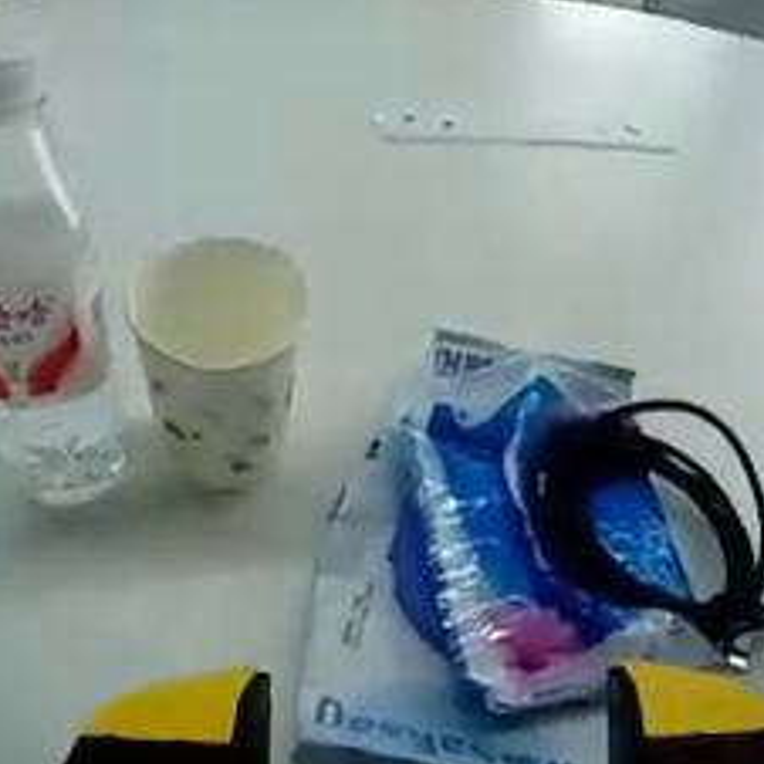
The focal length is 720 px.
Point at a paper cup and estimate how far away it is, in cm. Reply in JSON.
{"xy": [221, 302], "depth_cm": 25.8}
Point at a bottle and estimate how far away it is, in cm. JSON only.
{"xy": [8, 234], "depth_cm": 17.5}
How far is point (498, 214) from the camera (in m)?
0.480
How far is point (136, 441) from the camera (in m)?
0.283
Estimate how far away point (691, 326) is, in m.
0.419
